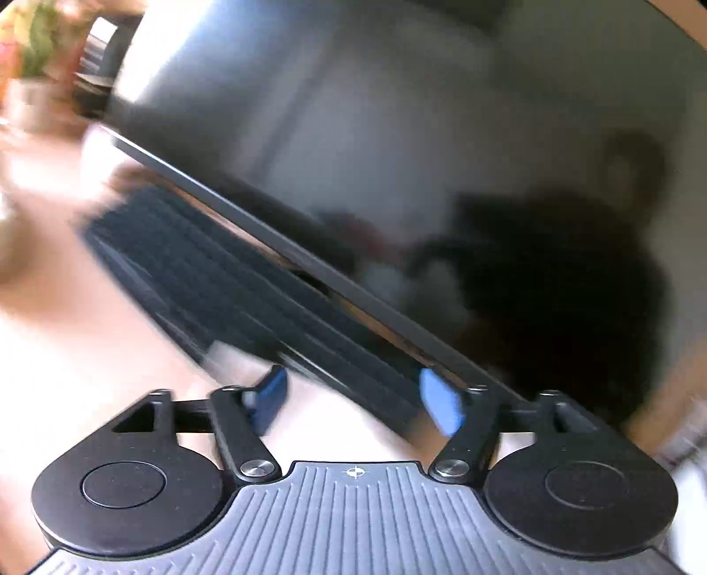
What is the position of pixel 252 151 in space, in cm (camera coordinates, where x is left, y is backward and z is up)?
(9.3, -27.7, 12.4)

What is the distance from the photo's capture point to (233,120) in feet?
0.90

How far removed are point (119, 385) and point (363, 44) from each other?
340 millimetres

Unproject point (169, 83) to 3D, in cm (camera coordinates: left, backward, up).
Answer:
(22.4, -29.4, 24.5)

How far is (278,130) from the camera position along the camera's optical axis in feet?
0.86

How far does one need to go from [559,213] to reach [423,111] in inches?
5.16

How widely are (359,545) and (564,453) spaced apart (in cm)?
4.9

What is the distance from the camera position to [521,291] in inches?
8.99

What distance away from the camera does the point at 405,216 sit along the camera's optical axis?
24.6cm

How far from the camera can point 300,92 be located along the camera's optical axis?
0.817ft

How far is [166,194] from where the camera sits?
324 millimetres

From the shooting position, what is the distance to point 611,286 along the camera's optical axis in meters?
0.20

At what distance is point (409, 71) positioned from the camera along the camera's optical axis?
0.22 metres

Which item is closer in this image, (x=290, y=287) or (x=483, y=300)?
(x=483, y=300)

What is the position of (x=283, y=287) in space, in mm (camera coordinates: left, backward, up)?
(63, -294, -4)

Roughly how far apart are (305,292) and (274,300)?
0.102ft

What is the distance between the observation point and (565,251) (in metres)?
0.21

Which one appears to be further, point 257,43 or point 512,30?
point 257,43

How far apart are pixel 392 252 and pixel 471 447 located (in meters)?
0.20

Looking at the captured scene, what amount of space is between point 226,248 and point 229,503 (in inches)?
11.25

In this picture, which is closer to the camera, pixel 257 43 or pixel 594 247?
pixel 594 247
